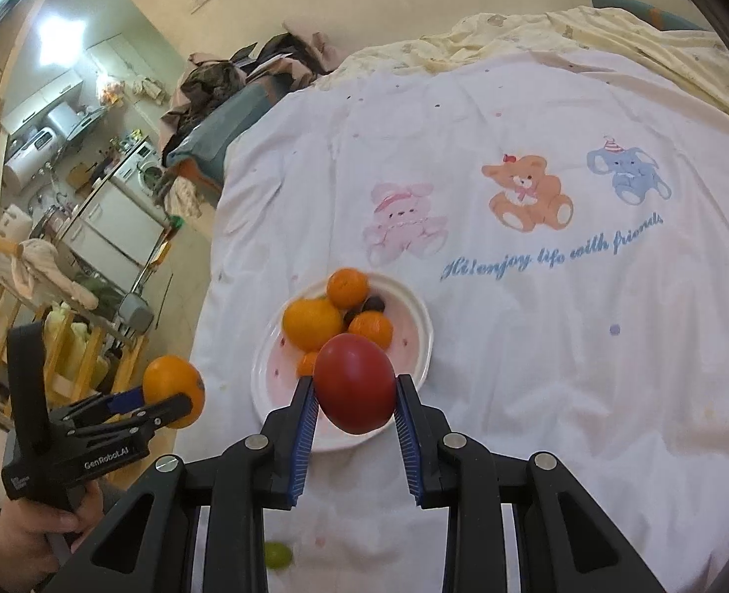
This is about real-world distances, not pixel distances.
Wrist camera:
Input: How far would I have to move to get from pixel <541, 206> to pixel <481, 396> in a straight line? Use a full sentence.
Output: Measured point to point, pixel <541, 206> and pixel <481, 396> are 22.6 centimeters apart.
Input: How far would I have to move to get from pixel <216, 191> to pixel <252, 444> in a straight line? Use a full sentence.
Output: Measured point to point, pixel <216, 191> and pixel <252, 444> are 60.7 centimeters apart.
Input: How far would I have to move to get from pixel <551, 381> to pixel <266, 462> in a straight line? Use a full sentence.
Output: Measured point to point, pixel <551, 381> and pixel <266, 462> are 23.0 centimeters apart.
Input: Range to pixel <481, 396>? Tell me briefly.
Output: The camera is separated from pixel <481, 396> by 22.9 centimeters.
Input: What's the distance to pixel <541, 206> from the camera position? Tell me briefly.
Output: The depth at pixel <541, 206> is 29.9 centimeters.
Input: hey which is further back, pixel <252, 444> or pixel <134, 366>
Use a full sentence.
Output: In terms of distance to the camera, between pixel <252, 444> and pixel <134, 366> the larger belongs to pixel <134, 366>.
Input: Work out how far pixel <266, 462> is from the camera's viewpoint. Tell me briefly.
Output: The z-distance from the camera to pixel <266, 462> is 6.8 centimeters.
Input: Looking at this photo, would you say pixel <551, 381> is nearer to the camera than pixel <216, 191>? Reply YES or NO.
Output: YES.
